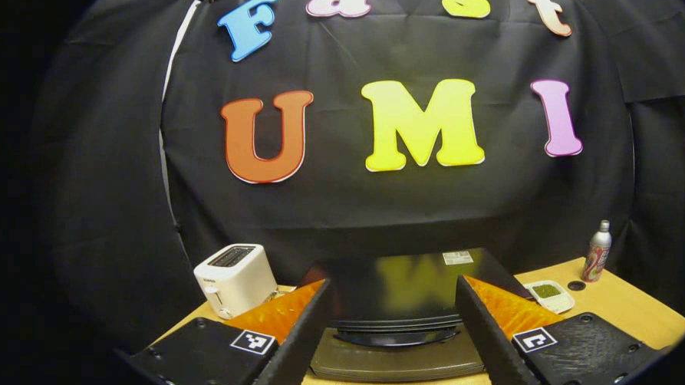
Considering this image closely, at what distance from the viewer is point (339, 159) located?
628mm

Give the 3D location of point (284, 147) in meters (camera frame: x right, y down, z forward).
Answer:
(-0.162, -0.136, 0.653)

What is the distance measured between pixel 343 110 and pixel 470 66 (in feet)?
1.36

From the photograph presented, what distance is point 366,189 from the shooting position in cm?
61.4

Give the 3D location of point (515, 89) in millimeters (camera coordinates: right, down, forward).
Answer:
(500, -354, 533)

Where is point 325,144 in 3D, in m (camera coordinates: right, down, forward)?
(-0.047, -0.141, 0.634)

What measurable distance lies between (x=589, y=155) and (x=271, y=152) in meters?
0.99

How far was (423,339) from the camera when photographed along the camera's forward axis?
192mm

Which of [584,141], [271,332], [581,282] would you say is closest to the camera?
[271,332]

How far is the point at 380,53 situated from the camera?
1.977 feet

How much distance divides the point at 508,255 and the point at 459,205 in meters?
0.24

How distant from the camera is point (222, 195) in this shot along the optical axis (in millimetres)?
677

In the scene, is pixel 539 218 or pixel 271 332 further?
pixel 539 218

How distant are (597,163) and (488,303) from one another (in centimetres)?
83.2

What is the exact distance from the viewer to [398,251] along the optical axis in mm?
605

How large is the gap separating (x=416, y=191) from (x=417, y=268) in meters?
0.30

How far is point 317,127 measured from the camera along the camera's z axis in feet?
2.09

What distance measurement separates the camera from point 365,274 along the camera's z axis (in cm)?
34.3

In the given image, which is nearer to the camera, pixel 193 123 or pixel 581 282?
pixel 581 282

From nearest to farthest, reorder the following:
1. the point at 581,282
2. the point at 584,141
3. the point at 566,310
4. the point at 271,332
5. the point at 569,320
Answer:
the point at 569,320 < the point at 271,332 < the point at 566,310 < the point at 581,282 < the point at 584,141

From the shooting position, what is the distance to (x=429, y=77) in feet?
1.94

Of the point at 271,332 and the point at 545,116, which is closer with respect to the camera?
the point at 271,332

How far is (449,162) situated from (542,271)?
1.387 feet
